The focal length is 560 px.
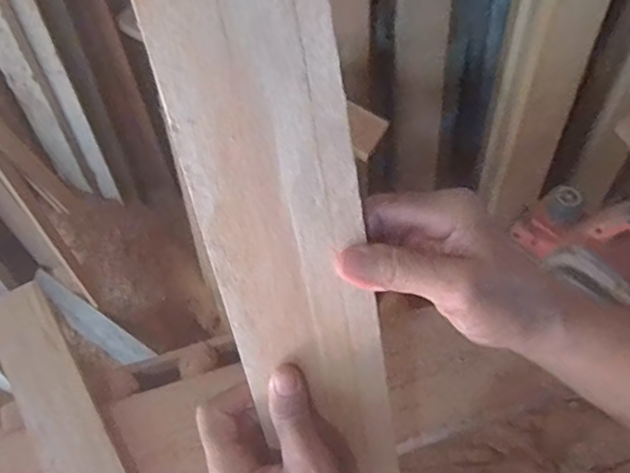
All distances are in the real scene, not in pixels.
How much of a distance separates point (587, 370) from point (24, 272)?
1111 mm

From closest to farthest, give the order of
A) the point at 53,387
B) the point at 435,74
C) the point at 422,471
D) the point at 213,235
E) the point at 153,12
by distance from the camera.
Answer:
the point at 153,12
the point at 213,235
the point at 53,387
the point at 435,74
the point at 422,471

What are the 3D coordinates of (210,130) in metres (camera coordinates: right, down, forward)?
(-0.051, -0.050, 0.279)

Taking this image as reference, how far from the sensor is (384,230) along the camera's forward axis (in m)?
0.336

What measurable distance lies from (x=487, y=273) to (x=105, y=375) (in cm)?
54.5

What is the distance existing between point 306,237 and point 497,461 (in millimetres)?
1185

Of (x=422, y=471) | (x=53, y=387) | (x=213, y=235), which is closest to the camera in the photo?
(x=213, y=235)

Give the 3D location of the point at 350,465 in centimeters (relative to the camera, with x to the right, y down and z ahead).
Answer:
(2.4, 16.1, 37.6)

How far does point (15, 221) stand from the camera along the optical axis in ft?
3.525

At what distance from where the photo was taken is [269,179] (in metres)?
0.294

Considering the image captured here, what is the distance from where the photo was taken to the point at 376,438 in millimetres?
373

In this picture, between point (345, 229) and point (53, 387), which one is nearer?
point (345, 229)

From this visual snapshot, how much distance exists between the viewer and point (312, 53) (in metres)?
0.274

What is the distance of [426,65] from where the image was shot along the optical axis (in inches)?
43.44

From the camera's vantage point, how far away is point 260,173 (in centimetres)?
29.2

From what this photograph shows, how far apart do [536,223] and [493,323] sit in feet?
1.557

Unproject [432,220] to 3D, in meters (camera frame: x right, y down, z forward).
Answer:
(0.065, -0.007, 0.318)

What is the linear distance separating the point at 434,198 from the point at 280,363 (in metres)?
0.132

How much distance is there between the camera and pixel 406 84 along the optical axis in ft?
3.834

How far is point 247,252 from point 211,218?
2.8 centimetres

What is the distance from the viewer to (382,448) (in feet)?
1.241

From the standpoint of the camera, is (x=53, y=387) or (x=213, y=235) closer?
(x=213, y=235)

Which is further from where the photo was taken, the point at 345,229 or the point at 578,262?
the point at 578,262
